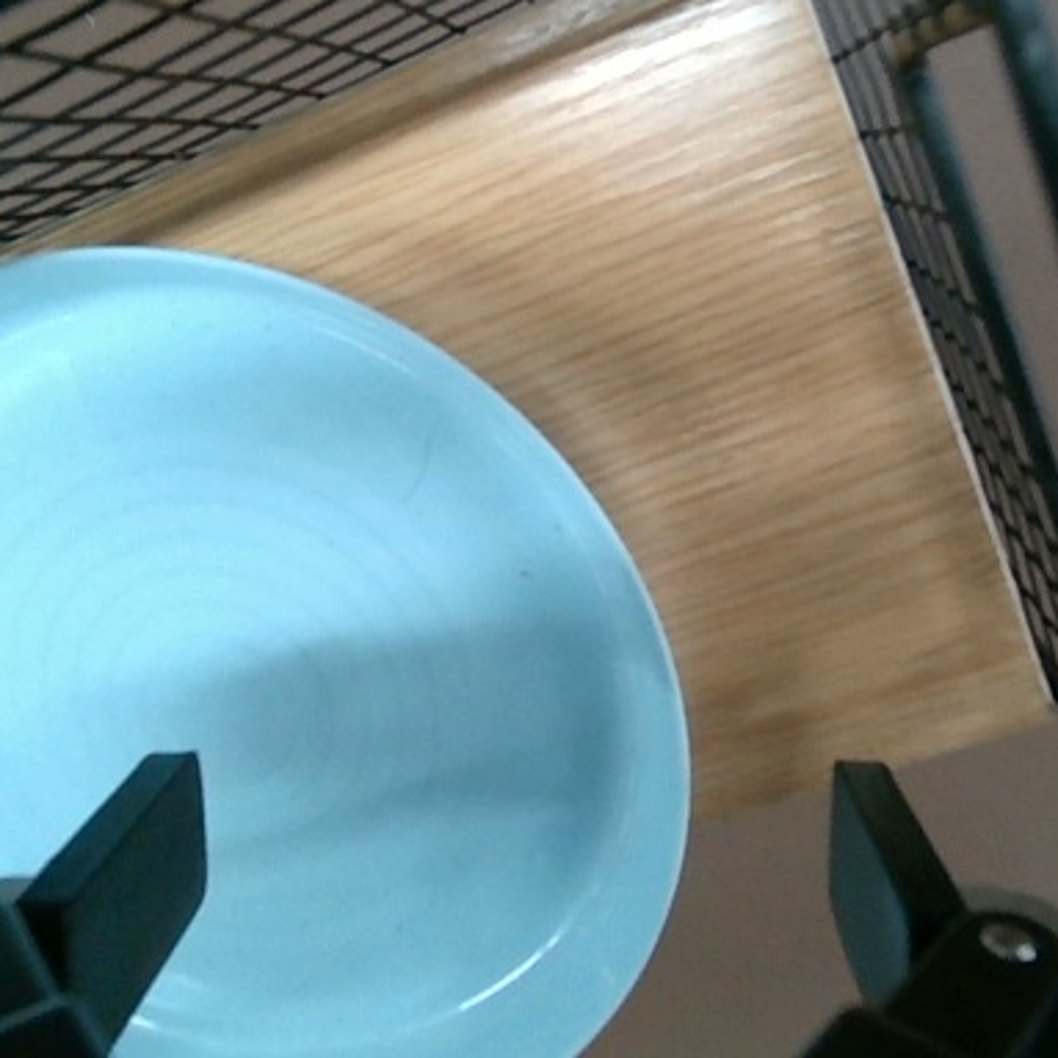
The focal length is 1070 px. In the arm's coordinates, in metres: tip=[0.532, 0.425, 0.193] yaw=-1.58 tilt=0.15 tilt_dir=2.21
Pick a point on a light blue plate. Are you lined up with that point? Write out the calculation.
Light blue plate: pixel (103, 506)
Going straight down, the gripper lands at: (561, 680)
Gap right in the picture ≈ -0.087 m
Gap up in the picture ≈ 0.031 m
Picture right, in the arm's axes = (cos(yaw), sin(yaw)) = (cos(-1.58), sin(-1.58)) = (-0.009, -1.000)
Picture up, in the arm's axes = (-sin(yaw), cos(yaw)) = (1.000, -0.009)
Move = gap right × picture right + gap up × picture up = -0.087 × (-0.009, -1.000) + 0.031 × (1.000, -0.009) = (0.032, 0.087) m
New position = tip + move = (0.532, 0.425) + (0.032, 0.087) = (0.564, 0.512) m
Distance to move = √(0.032² + 0.087²) = 0.093 m
Lined up (within 0.02 m)? 0.093 ≥ 0.02, so no
